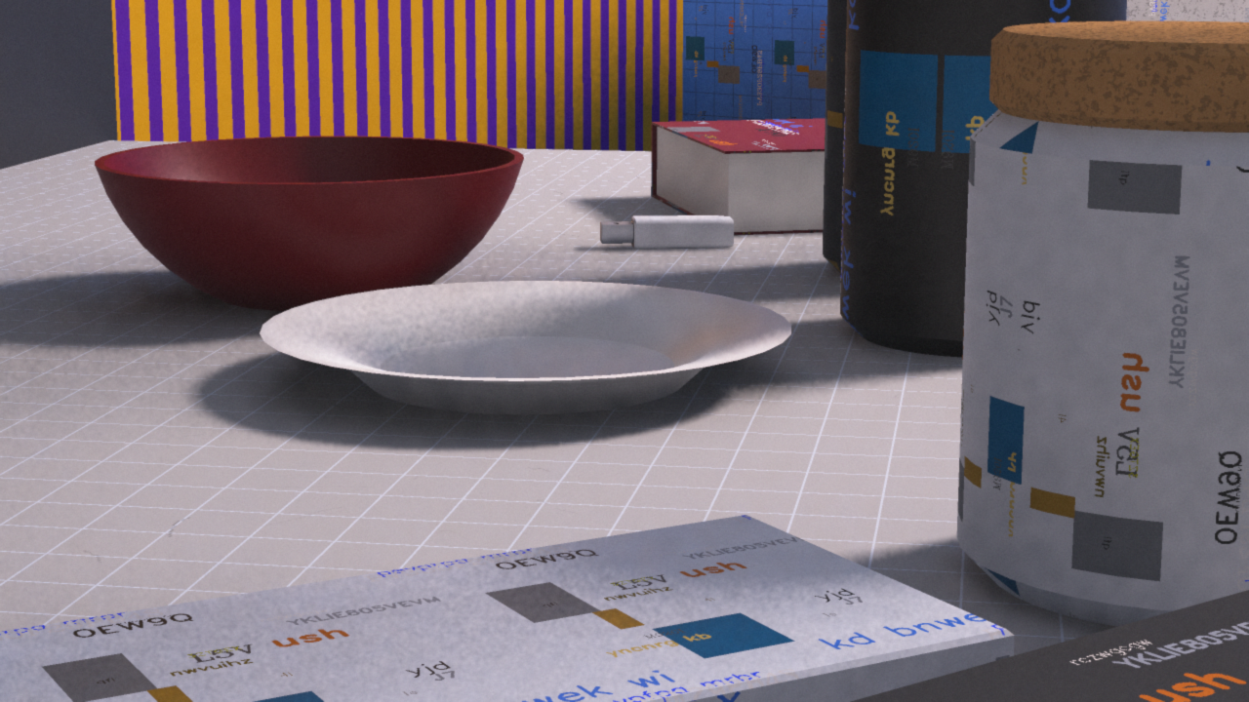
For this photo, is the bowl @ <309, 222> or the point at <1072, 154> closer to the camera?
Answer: Depth-wise, of the bowl @ <309, 222> and the point at <1072, 154>, the nearer is the point at <1072, 154>.
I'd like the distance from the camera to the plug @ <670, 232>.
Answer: The distance between the lens and the plug @ <670, 232> is 81.9 cm.
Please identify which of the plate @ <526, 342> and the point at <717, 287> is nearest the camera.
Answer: Of the plate @ <526, 342> and the point at <717, 287>, nearest the camera position is the plate @ <526, 342>.
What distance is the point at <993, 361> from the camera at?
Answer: Along the camera's viewing axis, the point at <993, 361> is 39.9 cm out.
